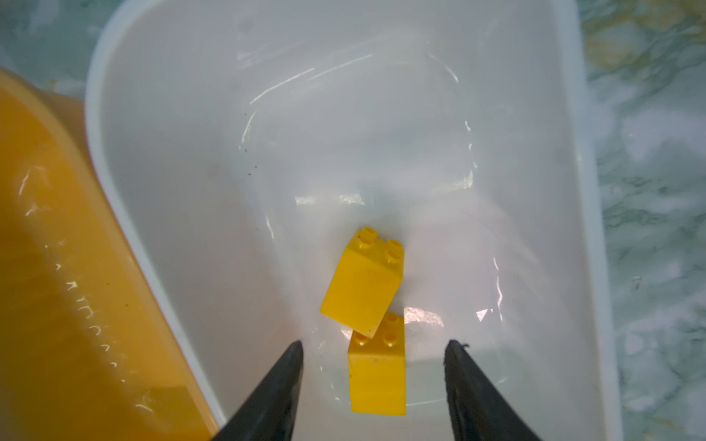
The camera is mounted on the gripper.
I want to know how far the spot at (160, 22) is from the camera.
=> 3.2 inches
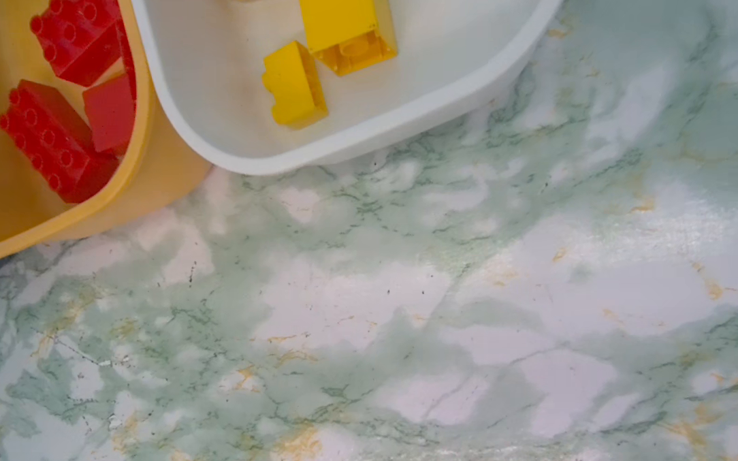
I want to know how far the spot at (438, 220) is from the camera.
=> 8.6 inches
